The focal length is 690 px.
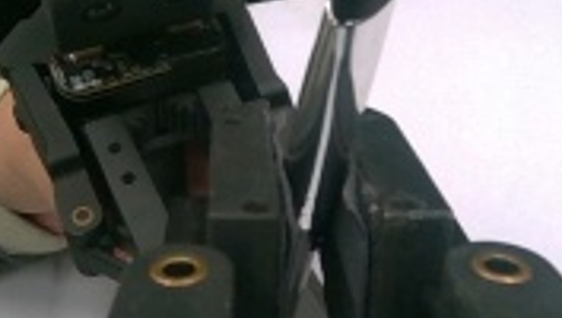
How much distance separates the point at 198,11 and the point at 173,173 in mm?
49

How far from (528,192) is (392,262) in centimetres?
26.7

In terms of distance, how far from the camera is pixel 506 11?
1.473ft

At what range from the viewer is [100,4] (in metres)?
0.179

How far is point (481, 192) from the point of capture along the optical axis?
0.328 meters

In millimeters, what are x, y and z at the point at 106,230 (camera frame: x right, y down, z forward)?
(-43, 17, 166)

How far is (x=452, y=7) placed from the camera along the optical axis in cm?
45.8

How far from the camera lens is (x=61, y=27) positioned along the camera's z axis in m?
0.178

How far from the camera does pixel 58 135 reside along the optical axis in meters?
0.172

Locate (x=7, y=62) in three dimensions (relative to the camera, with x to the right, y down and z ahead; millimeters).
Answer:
(-76, -27, 185)

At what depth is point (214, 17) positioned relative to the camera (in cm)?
20.1

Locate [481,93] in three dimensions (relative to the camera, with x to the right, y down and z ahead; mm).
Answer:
(109, -36, 385)

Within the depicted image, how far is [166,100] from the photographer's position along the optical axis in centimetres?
19.2

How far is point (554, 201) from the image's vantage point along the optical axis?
0.319 m
